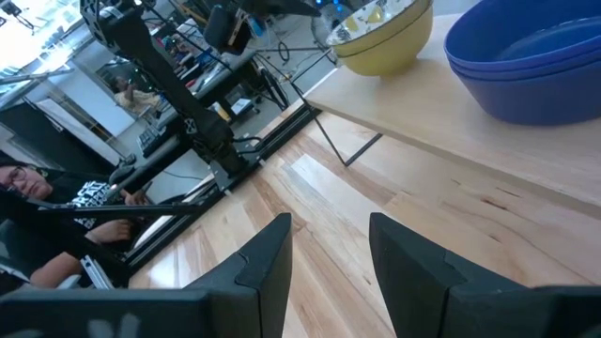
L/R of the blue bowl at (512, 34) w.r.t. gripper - Right.
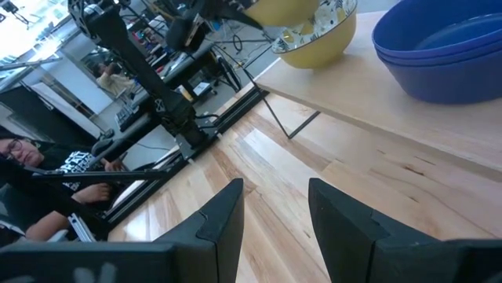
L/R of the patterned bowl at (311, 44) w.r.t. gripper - Right.
